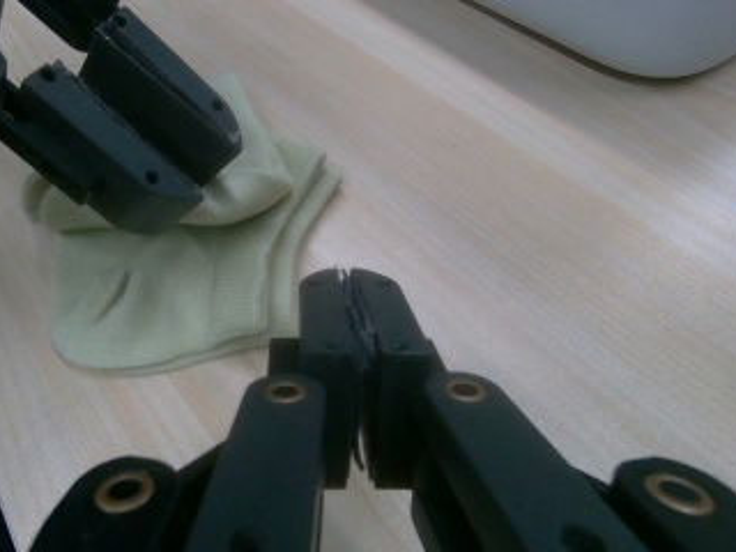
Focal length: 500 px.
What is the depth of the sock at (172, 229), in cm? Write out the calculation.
Real span: about 10.3 cm
Edge pixels: (47, 264), (338, 183)
Span in the image = sqrt((338 - 47)^2 + (264 - 183)^2) = 302 px
Depth = focal length * real span / span in the image = 500 * 10.3 / 302 = 17.1 cm
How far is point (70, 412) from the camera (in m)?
0.141
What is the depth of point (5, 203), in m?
0.189
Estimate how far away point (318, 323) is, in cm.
7.7
